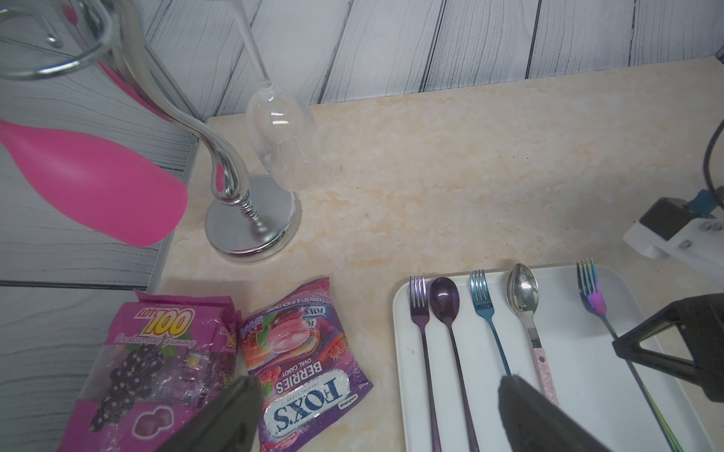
the pink grape gummy bag located at (x=157, y=353) distance along gripper axis ... 12.4 centimetres
lateral gap to the pink grape gummy bag located at (x=157, y=353) ... 22.4 centimetres to the left
